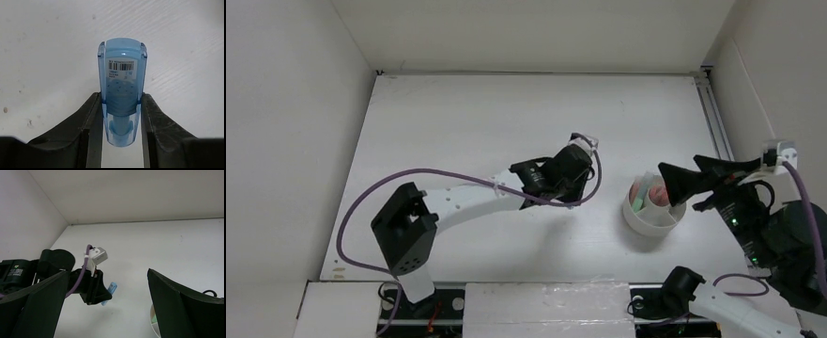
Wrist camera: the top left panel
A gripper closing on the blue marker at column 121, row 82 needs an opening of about 2.4cm.
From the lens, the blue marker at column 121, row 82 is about 12.3cm away.
